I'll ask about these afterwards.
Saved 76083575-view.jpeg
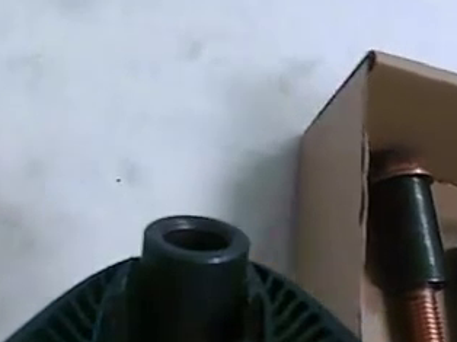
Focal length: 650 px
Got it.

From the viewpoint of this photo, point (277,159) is 222 millimetres away.
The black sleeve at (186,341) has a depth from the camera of 121 millimetres.
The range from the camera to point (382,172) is 213 millimetres.
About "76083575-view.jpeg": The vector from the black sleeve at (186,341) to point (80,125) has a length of 105 millimetres.
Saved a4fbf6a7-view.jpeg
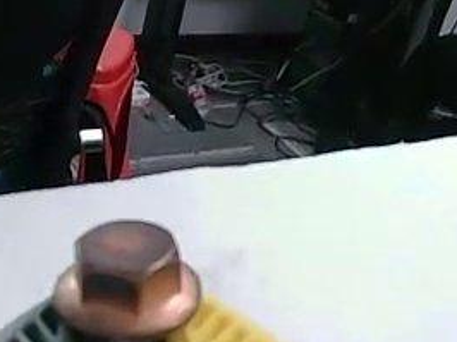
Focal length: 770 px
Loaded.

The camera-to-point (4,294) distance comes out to 460 millimetres.
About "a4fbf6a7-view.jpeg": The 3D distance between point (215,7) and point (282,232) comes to 2238 millimetres.
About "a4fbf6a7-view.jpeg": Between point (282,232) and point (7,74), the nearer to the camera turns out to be point (282,232).
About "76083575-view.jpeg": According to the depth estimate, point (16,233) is 187 millimetres from the camera.
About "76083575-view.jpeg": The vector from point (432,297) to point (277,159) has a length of 66 millimetres.
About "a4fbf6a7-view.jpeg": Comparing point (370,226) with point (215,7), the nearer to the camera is point (370,226).
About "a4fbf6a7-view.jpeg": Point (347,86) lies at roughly 2286 millimetres from the camera.
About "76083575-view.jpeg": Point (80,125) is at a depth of 208 millimetres.
